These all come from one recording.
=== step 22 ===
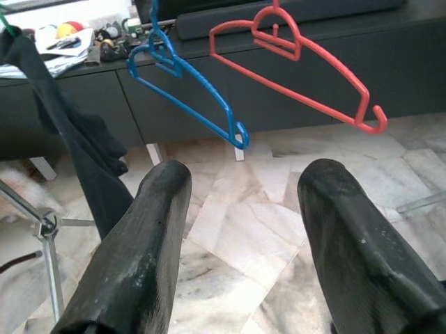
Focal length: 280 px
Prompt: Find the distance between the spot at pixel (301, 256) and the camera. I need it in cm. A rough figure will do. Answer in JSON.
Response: {"estimate_cm": 84}

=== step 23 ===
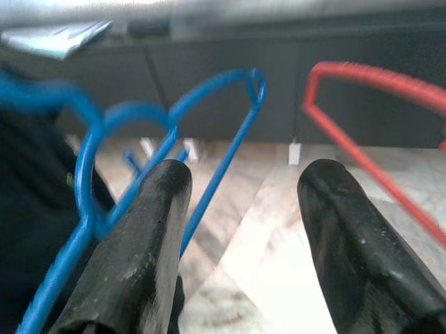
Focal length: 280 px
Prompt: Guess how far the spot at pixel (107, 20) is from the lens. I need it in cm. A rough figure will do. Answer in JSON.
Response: {"estimate_cm": 68}

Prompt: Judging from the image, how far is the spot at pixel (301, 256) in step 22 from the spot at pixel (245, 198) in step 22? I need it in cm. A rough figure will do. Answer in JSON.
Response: {"estimate_cm": 30}

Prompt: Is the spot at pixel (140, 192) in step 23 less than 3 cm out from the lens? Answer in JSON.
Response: {"estimate": false}

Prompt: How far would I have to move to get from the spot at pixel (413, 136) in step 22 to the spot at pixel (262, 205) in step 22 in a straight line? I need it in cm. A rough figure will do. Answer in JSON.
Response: {"estimate_cm": 72}

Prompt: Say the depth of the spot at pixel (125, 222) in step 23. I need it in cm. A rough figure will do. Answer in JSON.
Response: {"estimate_cm": 7}

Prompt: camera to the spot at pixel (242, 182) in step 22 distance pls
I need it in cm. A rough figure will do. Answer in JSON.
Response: {"estimate_cm": 110}

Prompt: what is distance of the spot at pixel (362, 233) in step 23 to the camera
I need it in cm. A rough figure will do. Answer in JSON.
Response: {"estimate_cm": 6}

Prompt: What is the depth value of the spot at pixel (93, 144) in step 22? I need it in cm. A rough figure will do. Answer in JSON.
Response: {"estimate_cm": 38}

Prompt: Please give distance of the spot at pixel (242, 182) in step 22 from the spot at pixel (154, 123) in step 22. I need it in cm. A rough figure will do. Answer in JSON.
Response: {"estimate_cm": 40}

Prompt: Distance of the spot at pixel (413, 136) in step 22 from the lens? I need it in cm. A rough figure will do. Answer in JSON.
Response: {"estimate_cm": 115}

